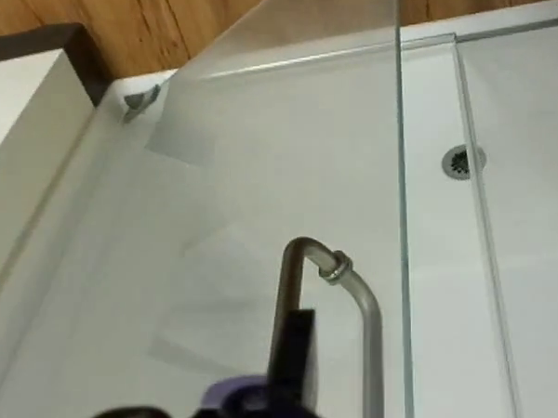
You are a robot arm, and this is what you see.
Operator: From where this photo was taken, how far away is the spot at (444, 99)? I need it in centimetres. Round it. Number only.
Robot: 148
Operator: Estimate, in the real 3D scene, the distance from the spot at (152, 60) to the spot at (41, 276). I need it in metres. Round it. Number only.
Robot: 0.79
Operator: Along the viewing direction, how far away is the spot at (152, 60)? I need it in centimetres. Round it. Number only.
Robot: 181
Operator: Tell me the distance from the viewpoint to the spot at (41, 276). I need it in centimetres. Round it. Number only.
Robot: 119
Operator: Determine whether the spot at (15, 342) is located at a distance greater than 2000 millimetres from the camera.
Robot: No
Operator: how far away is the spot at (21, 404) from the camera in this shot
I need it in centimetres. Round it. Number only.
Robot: 98
